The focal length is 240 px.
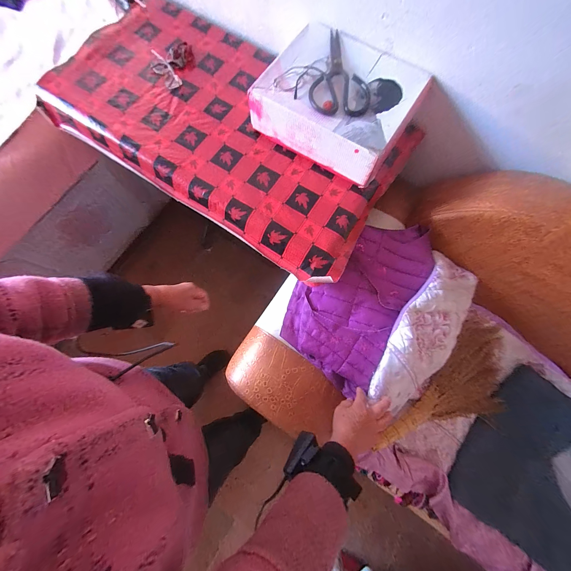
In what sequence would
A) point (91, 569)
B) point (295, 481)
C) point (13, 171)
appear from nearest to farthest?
1. point (91, 569)
2. point (295, 481)
3. point (13, 171)

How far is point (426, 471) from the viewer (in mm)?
680

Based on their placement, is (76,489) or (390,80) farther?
(390,80)

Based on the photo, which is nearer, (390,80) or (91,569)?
(91,569)

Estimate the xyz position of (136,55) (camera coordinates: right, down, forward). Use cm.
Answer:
(-37.9, -58.3, 62.1)

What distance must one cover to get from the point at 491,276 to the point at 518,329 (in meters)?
0.242

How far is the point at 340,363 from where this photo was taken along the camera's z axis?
21.20 inches

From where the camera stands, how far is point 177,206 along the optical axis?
3.866 feet

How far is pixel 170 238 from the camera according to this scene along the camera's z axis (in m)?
1.211

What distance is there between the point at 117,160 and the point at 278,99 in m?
0.403

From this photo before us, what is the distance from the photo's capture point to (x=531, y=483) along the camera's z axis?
68.1cm

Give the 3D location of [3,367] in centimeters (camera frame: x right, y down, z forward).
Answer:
(-20.1, 5.8, 17.4)

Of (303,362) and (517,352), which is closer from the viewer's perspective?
(303,362)

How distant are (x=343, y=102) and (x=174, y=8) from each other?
562 mm

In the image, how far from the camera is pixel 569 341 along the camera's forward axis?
26.23 inches

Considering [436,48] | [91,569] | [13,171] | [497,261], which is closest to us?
[91,569]

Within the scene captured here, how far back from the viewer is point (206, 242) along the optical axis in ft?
4.064

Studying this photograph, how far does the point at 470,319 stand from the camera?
73.5 centimetres

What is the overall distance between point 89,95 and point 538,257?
3.677 feet

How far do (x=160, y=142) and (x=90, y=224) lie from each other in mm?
671

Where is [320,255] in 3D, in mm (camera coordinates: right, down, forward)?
(71, -61, 497)

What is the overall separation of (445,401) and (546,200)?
1.787ft

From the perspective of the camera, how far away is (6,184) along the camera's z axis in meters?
0.672
